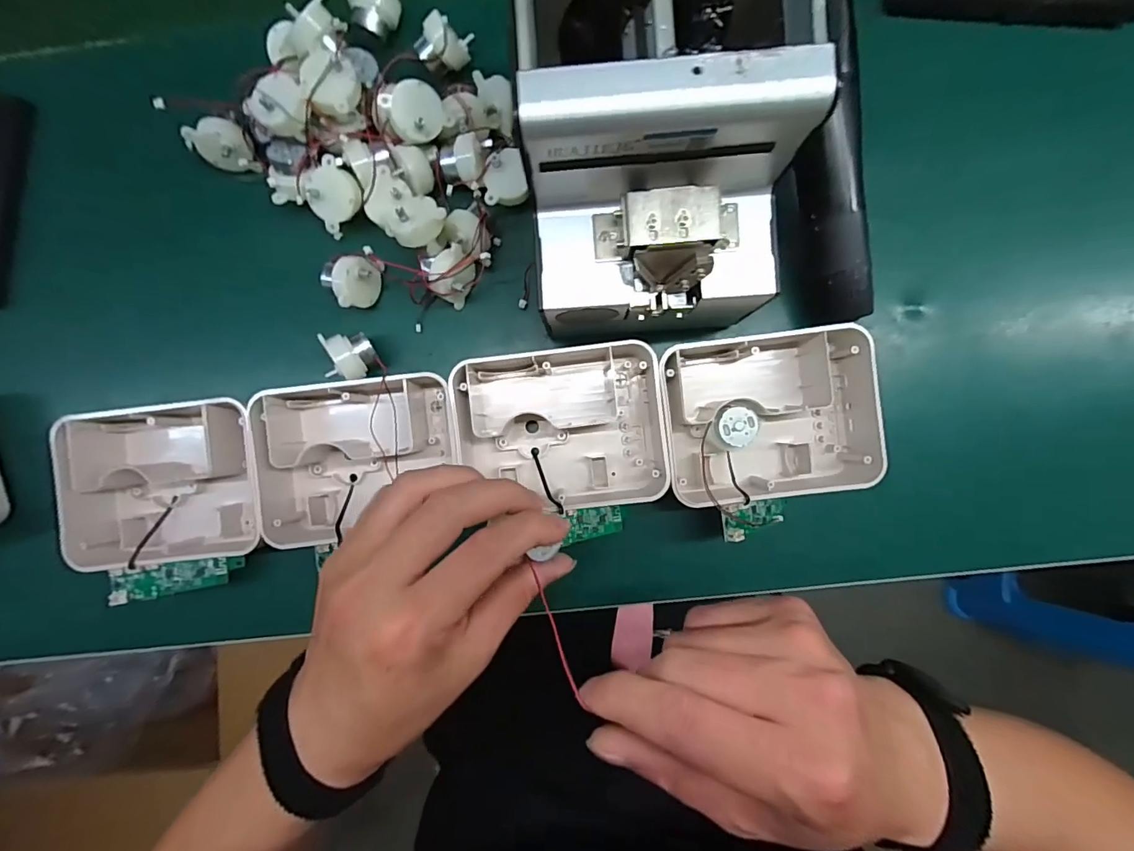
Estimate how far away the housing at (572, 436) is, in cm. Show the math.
Opposite edges: (455, 426), (664, 426)
Actual span ~ 13.5 cm
Span in the image = 664 - 455 = 209 px
Focal length ~ 480 px
Distance from the camera = focal length * actual span / span in the image = 480 * 13.5 / 209 = 31.0 cm
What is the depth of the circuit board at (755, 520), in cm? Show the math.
Opposite edges: (722, 526), (783, 515)
Actual span ~ 4.0 cm
Span in the image = sqrt((783 - 722)**2 + (526 - 515)**2) = 62 px
Distance from the camera = focal length * actual span / span in the image = 480 * 4.0 / 62 = 31.0 cm
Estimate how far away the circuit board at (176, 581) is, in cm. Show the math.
Opposite edges: (110, 589), (244, 565)
Actual span ~ 9.0 cm
Span in the image = sqrt((244 - 110)**2 + (589 - 565)**2) = 136 px
Distance from the camera = focal length * actual span / span in the image = 480 * 9.0 / 136 = 31.8 cm
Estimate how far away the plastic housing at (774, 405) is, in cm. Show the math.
Opposite edges: (666, 429), (880, 402)
Actual span ~ 13.7 cm
Span in the image = sqrt((880 - 666)**2 + (429 - 402)**2) = 216 px
Distance from the camera = focal length * actual span / span in the image = 480 * 13.7 / 216 = 30.4 cm
